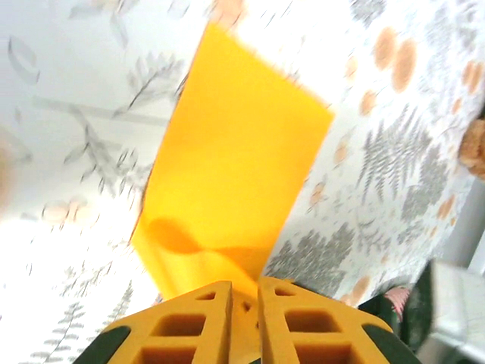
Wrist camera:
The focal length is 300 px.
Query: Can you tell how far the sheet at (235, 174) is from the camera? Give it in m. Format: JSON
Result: {"value_m": 0.15}
